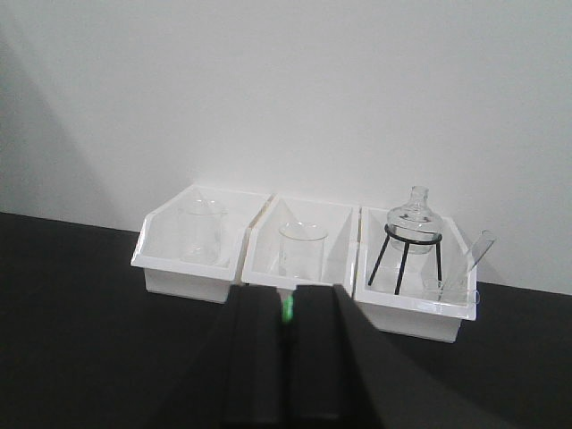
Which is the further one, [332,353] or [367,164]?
[367,164]

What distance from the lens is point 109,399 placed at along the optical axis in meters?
0.460

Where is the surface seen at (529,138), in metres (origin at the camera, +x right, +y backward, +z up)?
(0.388, -0.706, 0.098)

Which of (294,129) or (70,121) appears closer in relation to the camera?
(294,129)

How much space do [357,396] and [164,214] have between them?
25.29 inches

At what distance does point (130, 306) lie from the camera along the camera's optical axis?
24.58 inches

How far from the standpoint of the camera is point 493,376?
1.777 feet

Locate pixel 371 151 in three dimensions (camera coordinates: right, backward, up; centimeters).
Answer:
(14.8, -75.5, 8.3)

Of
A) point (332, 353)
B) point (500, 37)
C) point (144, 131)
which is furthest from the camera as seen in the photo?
point (144, 131)

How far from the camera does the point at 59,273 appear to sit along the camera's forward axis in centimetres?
69.6

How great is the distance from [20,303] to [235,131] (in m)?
0.419

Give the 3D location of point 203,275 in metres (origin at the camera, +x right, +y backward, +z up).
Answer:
(-0.113, -0.612, -0.105)

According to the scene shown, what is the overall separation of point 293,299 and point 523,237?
0.759 metres

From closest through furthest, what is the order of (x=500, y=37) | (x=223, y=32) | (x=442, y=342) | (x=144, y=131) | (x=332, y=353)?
(x=332, y=353) < (x=442, y=342) < (x=500, y=37) < (x=223, y=32) < (x=144, y=131)

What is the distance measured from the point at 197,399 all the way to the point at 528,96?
75.3 cm

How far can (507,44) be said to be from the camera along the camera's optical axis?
0.672 m

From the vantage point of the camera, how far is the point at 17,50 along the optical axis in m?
0.813

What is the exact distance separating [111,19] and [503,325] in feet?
2.623

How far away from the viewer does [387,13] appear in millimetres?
687

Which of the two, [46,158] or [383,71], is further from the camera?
[46,158]

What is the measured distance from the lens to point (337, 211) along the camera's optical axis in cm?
78.7

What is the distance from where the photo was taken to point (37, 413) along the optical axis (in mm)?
435

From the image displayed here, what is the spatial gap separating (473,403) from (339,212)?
37.3cm
